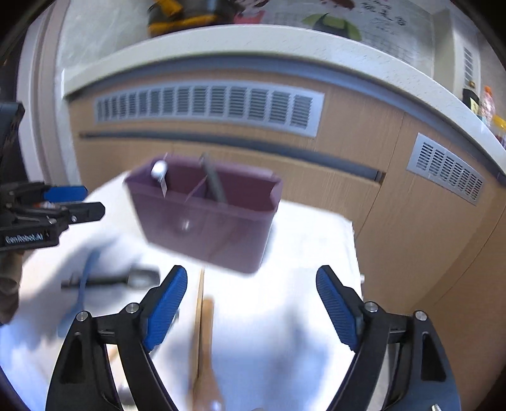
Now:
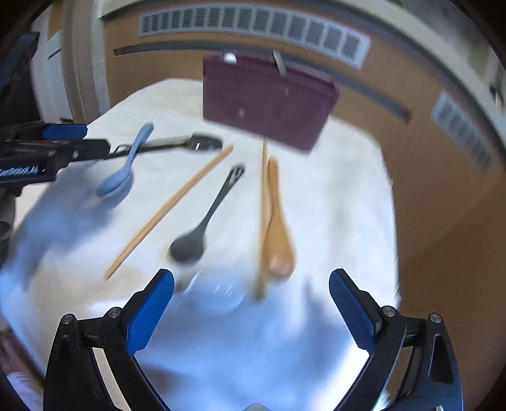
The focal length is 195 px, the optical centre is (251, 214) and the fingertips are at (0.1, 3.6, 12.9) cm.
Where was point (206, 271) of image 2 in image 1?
out of view
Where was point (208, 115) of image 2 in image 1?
[148, 238]
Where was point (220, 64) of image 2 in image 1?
[145, 184]
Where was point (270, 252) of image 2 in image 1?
[198, 405]
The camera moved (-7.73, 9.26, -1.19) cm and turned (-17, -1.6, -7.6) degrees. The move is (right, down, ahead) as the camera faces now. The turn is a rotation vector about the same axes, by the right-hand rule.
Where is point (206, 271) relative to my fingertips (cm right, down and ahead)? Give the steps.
Match in image 1: out of view, so can't triangulate
Depth by eye ≈ 15.0 cm
Right of the camera ≈ -3.6 cm
Down from the camera ≈ 4.6 cm
From the fingertips = (right, down, depth) - fingertips = (-3.6, 4.6, 15.0) - (0.1, 3.6, 12.9) = (-3.7, 1.0, 2.1) cm
If I closed now, would that point be between the fingertips? no
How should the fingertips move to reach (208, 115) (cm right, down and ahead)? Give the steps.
Match in image 1: (148, 238)
Lens distortion: too large to triangulate
Depth by eye ≈ 26.8 cm
Right of the camera ≈ -6.7 cm
Down from the camera ≈ -15.4 cm
From the fingertips = (right, down, depth) - fingertips = (-6.7, -15.4, 26.8) - (0.1, 3.6, 12.9) = (-6.8, -19.0, 13.9) cm
If I closed now, would that point be between the fingertips? no
